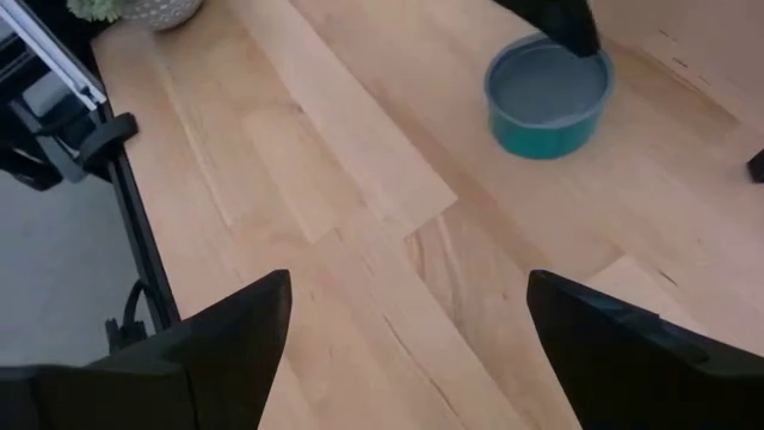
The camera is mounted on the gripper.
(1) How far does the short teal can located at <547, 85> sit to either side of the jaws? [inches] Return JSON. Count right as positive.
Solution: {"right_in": 3.2}
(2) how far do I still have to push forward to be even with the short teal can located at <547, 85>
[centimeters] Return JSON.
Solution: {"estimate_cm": 12.8}
